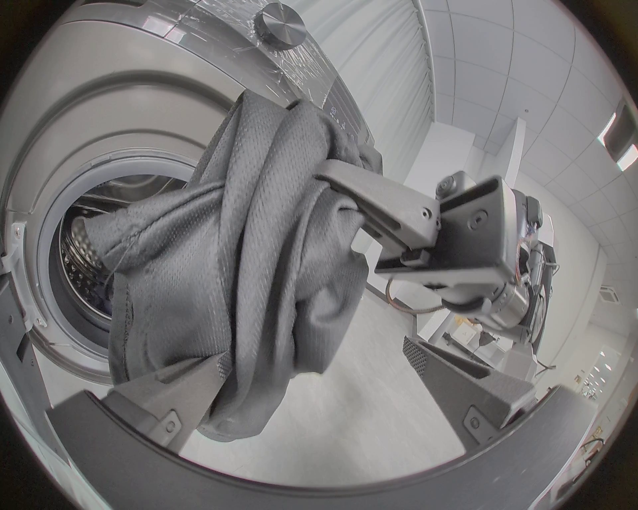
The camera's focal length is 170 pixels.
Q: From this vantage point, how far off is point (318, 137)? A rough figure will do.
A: Roughly 7 cm.
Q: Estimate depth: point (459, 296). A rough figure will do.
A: Roughly 9 cm.
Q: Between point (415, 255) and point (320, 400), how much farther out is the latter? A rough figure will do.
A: Roughly 49 cm.
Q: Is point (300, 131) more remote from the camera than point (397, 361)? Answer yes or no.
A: No.
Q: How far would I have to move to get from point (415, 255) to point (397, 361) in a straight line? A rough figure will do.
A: Roughly 142 cm.
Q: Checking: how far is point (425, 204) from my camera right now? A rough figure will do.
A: Roughly 8 cm.
